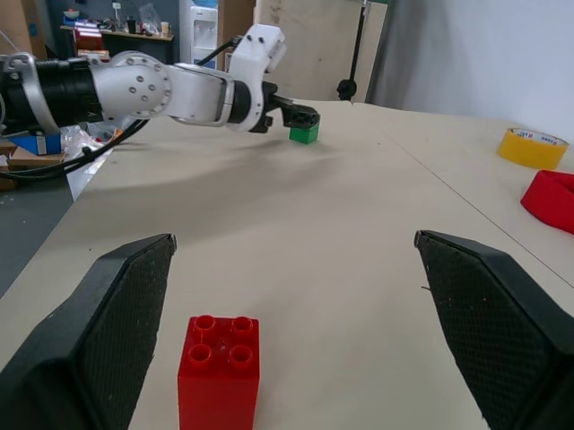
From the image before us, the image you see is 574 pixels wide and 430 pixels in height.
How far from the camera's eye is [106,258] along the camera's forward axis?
7.6 cm

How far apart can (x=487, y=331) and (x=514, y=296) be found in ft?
0.034

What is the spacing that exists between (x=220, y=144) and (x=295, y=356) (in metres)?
0.328

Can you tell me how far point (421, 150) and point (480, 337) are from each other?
524mm

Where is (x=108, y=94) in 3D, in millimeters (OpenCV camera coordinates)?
(-151, -104, 306)

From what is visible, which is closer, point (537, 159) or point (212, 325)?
point (212, 325)

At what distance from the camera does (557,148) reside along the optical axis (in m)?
0.535

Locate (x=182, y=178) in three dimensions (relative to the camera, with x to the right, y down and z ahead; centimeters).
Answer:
(-10.2, -3.6, 36.3)

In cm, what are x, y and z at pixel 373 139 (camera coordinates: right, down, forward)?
(14.8, -12.0, 56.6)

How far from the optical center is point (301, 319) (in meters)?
0.216

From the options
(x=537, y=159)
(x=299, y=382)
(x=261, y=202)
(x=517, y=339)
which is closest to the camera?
(x=517, y=339)

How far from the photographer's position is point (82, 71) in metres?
0.296

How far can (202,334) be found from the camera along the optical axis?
0.151 metres

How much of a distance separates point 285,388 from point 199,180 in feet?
0.788

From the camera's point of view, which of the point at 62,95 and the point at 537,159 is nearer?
the point at 62,95

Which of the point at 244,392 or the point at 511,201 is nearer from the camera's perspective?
the point at 244,392

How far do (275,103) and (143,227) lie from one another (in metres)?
0.253

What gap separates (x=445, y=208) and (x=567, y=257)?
0.374ft

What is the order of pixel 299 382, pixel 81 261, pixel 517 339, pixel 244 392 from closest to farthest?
pixel 517 339, pixel 244 392, pixel 299 382, pixel 81 261

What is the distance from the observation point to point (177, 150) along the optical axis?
0.426 m

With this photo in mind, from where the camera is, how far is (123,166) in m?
0.371

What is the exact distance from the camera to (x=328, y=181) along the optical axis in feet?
1.317

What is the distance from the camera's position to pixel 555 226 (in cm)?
37.1
